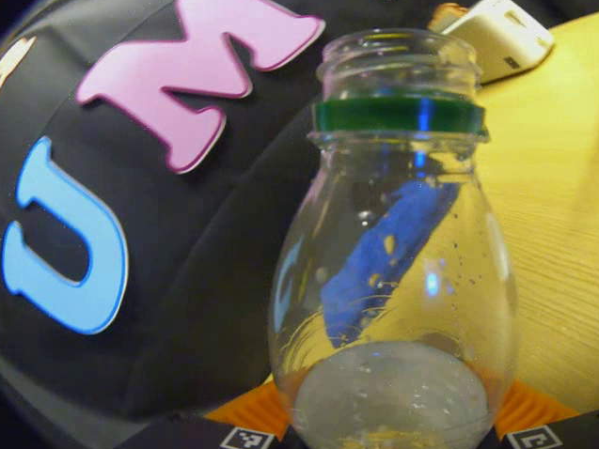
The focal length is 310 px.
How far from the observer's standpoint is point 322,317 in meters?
0.07

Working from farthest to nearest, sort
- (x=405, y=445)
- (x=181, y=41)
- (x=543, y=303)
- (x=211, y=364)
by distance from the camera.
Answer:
1. (x=211, y=364)
2. (x=181, y=41)
3. (x=543, y=303)
4. (x=405, y=445)

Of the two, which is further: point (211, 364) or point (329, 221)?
point (211, 364)

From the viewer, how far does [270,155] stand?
1.496 feet

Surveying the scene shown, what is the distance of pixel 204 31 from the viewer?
0.38 m

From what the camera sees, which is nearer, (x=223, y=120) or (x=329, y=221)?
(x=329, y=221)

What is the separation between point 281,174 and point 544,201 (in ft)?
1.19

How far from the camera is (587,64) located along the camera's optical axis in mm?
222

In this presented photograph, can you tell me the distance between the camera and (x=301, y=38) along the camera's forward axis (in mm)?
410

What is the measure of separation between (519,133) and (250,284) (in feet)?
1.60

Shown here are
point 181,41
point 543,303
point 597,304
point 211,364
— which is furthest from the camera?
point 211,364

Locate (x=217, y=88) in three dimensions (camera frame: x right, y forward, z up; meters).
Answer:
(-0.139, 0.410, 0.226)

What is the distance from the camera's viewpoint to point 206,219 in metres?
0.46

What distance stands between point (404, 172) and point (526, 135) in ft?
1.23

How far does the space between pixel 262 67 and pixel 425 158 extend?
1.452 feet

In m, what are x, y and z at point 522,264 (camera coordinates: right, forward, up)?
(0.189, 0.210, -0.041)

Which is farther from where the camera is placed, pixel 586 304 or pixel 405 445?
pixel 586 304

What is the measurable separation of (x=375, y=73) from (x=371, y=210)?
0.04m

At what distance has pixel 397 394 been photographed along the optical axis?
0.06 metres

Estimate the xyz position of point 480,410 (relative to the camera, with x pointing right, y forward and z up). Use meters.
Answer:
(0.044, 0.058, -0.059)

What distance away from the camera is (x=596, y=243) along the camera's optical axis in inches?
5.65

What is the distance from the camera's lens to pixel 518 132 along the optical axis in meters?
0.32
